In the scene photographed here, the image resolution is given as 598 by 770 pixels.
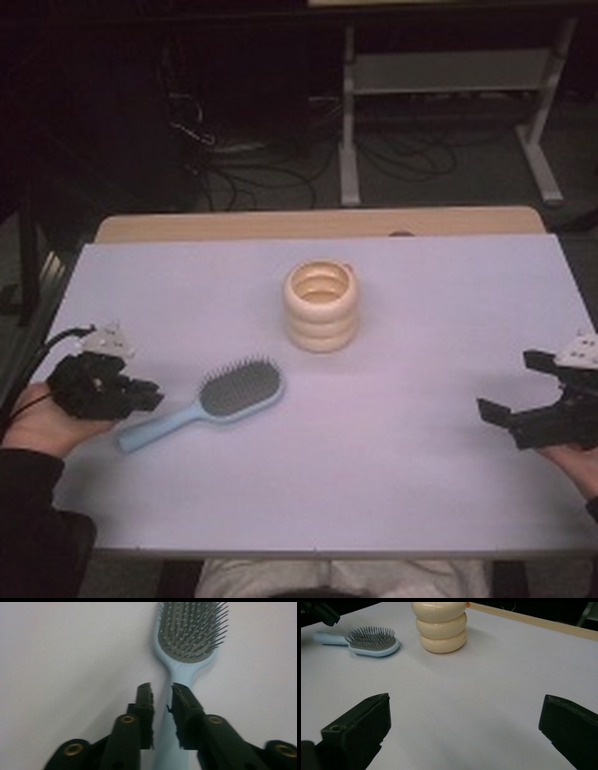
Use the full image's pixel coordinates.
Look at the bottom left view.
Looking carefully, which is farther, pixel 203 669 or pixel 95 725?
pixel 203 669

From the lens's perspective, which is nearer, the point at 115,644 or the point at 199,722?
the point at 199,722

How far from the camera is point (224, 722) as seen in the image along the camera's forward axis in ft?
0.222

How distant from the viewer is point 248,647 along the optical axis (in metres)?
0.183

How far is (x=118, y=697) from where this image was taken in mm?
162

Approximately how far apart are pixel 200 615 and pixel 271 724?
0.136 meters

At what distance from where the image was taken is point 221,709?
16.0cm

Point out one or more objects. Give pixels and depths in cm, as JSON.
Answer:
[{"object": "blue handle", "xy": [169, 742], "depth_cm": 11.2}]

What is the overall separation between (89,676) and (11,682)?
0.084 m

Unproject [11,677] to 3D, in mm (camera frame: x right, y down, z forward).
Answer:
(-151, -10, 166)

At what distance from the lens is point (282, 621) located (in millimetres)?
195

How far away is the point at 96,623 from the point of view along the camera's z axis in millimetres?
188

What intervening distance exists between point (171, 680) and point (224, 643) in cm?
9.2

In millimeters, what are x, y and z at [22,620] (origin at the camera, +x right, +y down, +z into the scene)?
(-157, -82, 188)

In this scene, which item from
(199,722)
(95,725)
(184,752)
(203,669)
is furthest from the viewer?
(203,669)

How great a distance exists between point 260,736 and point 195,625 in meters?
0.131

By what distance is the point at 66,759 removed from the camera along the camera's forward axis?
0.172 ft

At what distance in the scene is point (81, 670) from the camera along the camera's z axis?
17.0 cm
